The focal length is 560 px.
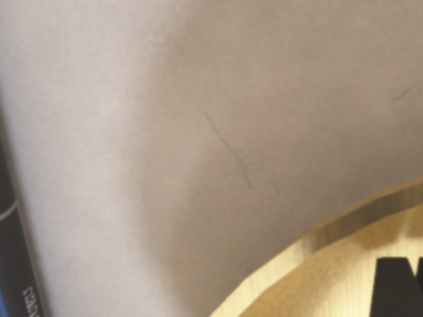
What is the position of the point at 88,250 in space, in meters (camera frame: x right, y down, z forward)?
(-0.023, 0.018, 0.111)

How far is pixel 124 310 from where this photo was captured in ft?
0.384

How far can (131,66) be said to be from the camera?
9.4 cm

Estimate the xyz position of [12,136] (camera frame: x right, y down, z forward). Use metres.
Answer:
(-0.034, -0.004, 0.101)

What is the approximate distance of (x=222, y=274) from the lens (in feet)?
0.366

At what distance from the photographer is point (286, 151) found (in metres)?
0.098

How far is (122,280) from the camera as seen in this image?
4.47 inches

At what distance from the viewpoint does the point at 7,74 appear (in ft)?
0.315

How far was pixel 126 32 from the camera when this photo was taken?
0.299 ft

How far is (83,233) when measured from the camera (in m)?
0.109

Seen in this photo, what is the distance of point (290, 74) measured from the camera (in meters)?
0.092

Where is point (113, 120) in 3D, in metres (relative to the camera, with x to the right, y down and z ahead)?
(-0.017, -0.007, 0.098)
